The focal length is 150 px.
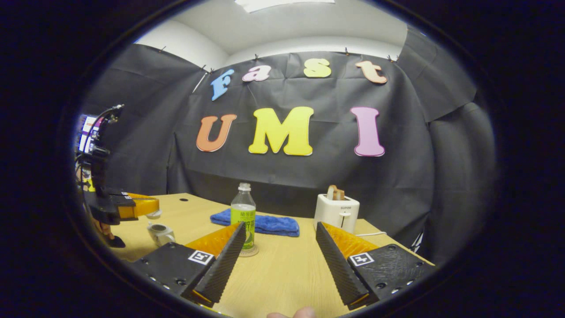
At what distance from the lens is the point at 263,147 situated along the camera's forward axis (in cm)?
78.3

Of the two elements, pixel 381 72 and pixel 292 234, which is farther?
pixel 381 72

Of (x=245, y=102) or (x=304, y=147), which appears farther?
(x=245, y=102)

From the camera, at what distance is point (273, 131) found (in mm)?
787

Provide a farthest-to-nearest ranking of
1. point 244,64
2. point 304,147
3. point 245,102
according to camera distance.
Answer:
point 244,64 > point 245,102 > point 304,147

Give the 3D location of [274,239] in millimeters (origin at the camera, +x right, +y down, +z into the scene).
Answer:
(-32, 314, 442)

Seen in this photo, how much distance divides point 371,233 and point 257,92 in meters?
1.18

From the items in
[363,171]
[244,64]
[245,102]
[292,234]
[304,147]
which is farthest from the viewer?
[244,64]

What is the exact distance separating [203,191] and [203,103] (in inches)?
36.26

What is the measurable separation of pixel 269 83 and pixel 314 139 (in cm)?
63.0

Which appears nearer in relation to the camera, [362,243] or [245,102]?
[362,243]

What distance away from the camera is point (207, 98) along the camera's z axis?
3.592 ft

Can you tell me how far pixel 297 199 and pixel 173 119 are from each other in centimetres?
142.9

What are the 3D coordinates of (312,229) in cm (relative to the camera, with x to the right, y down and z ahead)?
(12.5, 32.8, 54.0)

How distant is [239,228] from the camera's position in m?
0.13

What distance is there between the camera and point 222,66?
4.201 ft

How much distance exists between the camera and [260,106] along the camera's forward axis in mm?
869

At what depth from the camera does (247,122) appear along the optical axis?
0.86 metres

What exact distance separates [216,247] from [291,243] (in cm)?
41.7

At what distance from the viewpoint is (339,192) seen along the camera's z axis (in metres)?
0.49

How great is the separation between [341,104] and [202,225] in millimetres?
983

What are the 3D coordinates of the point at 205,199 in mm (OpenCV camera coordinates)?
(-534, 283, 828)

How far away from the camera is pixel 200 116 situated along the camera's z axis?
41.21 inches
